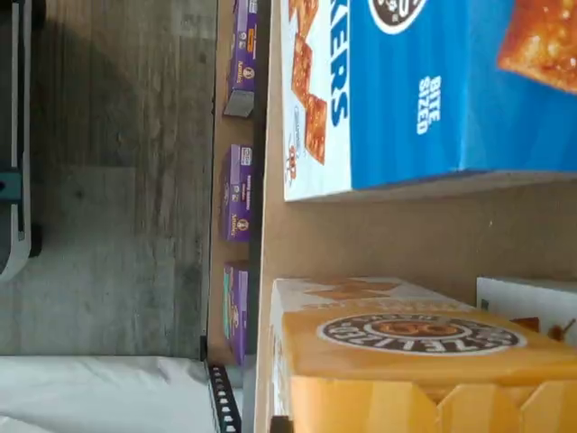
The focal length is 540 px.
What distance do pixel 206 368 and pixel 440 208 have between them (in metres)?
0.702

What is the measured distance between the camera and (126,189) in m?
0.990

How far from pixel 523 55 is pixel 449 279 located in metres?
0.242

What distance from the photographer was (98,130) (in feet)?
3.217

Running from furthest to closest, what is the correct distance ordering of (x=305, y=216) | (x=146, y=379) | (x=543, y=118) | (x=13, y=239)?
(x=146, y=379) > (x=13, y=239) > (x=305, y=216) > (x=543, y=118)

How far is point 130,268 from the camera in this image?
3.252 feet

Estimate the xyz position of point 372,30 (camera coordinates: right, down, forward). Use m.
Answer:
(0.024, -0.061, 0.170)

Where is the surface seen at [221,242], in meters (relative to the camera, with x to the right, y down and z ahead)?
(-0.132, 0.028, 0.957)

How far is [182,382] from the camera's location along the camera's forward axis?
93.2 centimetres

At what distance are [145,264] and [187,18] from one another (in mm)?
461

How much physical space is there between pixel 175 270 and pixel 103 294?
132 mm

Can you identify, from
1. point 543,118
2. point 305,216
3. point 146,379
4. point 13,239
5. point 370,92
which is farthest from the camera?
point 146,379

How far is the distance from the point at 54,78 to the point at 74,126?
89mm

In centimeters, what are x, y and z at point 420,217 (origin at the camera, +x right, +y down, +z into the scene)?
(7.7, -0.5, 33.6)

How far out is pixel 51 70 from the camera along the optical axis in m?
0.965

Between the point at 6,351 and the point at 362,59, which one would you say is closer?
the point at 362,59

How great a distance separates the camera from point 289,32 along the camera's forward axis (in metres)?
0.287

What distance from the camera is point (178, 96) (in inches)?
39.78

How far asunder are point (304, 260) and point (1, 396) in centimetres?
82.1

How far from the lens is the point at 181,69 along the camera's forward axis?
1.012 m

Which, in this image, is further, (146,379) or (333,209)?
(146,379)

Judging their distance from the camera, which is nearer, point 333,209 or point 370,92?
point 370,92

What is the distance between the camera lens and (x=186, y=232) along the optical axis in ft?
3.320
